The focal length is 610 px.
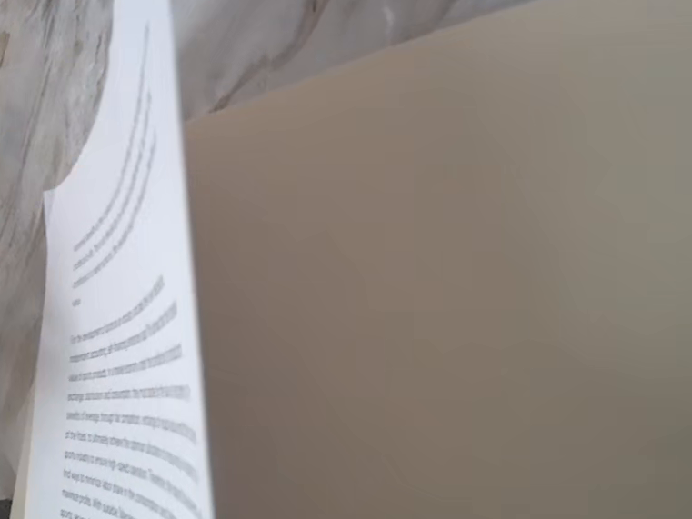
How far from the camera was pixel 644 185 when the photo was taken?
88 millimetres

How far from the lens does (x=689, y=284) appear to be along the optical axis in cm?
8.2

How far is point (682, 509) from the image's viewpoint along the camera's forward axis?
0.076 meters

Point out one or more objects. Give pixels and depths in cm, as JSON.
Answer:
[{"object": "bare folder", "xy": [595, 430], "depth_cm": 8.4}]

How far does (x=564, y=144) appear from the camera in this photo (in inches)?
3.83

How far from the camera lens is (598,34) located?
0.098m

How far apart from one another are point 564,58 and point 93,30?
210 mm

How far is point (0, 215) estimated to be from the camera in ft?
1.031

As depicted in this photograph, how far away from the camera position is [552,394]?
89mm

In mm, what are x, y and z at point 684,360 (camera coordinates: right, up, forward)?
(38, -12, 80)

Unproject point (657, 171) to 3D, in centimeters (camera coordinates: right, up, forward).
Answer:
(3.7, 0.9, 8.8)

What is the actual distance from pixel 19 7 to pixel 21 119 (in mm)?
80

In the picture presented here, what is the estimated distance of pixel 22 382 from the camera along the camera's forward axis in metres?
0.248
